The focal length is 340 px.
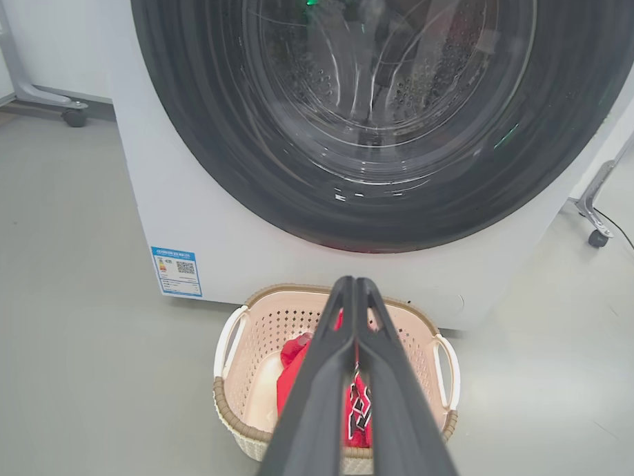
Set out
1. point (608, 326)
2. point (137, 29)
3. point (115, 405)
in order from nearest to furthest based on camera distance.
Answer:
point (137, 29)
point (115, 405)
point (608, 326)

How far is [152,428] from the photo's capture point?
440 millimetres

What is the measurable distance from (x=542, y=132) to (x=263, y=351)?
460 mm

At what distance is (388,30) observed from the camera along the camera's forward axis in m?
0.354

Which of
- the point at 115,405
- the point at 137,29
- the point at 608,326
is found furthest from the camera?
the point at 608,326

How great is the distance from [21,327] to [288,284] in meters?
0.416

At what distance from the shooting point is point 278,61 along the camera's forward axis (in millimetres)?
377

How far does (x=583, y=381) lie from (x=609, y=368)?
89mm

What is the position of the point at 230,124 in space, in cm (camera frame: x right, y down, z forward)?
(-9.0, -11.8, 36.5)

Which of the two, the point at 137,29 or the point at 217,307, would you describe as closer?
the point at 137,29

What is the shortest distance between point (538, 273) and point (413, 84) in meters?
0.685

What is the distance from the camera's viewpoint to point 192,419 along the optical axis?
456 millimetres

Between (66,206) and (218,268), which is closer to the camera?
(218,268)

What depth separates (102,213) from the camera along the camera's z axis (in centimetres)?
75.3

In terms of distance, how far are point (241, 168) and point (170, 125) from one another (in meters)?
0.097

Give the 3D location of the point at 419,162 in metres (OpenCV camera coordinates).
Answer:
(0.130, -0.094, 0.415)

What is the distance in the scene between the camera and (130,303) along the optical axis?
0.589m

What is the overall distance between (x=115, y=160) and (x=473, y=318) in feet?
3.049

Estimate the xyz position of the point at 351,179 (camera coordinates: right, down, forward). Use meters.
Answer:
(0.043, -0.069, 0.410)

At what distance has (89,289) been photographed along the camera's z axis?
0.598 meters

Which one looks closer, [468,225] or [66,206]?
[468,225]

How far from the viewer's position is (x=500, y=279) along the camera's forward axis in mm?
507

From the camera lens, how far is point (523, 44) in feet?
1.063
